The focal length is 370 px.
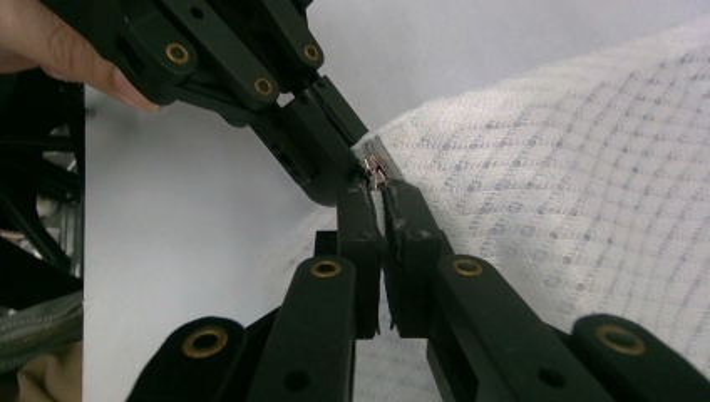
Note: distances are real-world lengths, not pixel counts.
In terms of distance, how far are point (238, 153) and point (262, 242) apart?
5.4 cm

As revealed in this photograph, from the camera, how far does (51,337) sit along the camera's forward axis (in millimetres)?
271

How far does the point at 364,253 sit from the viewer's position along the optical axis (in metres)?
0.072

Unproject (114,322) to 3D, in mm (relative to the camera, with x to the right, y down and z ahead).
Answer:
(-113, 58, 171)

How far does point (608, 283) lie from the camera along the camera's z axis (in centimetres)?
11.2

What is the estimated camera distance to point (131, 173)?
209 mm

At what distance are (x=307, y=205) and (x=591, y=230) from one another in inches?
4.26

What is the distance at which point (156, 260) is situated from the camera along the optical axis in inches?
6.98

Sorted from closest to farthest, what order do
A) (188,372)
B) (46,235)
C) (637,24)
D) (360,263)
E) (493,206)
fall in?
(188,372)
(360,263)
(493,206)
(637,24)
(46,235)

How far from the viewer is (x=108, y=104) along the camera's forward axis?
0.245m

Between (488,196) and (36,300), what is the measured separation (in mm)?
371

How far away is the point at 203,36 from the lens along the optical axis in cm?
9.4

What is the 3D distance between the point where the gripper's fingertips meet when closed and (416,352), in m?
0.045

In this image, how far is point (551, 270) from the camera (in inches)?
4.54

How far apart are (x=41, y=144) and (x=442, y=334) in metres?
1.425

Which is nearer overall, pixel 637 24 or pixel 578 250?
pixel 578 250

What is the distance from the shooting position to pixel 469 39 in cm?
17.4

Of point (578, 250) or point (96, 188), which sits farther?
point (96, 188)

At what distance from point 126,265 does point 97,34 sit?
130 millimetres

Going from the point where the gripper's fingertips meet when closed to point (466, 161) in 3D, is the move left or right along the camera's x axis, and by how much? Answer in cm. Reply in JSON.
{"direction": "right", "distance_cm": 2.4}

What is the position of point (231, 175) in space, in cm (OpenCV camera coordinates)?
(-6.2, -1.3, 18.4)

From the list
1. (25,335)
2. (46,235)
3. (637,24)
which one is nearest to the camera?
(637,24)

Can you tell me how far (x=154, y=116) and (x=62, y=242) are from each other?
1.244 metres

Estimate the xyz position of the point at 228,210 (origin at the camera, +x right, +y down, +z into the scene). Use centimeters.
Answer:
(-6.1, 0.5, 17.5)

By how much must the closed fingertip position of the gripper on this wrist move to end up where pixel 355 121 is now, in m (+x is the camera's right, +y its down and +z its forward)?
(-0.008, -0.033, 0.010)

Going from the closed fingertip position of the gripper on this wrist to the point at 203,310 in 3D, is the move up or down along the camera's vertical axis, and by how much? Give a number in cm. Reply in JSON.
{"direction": "down", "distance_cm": 4.1}

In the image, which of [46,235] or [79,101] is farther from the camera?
[46,235]
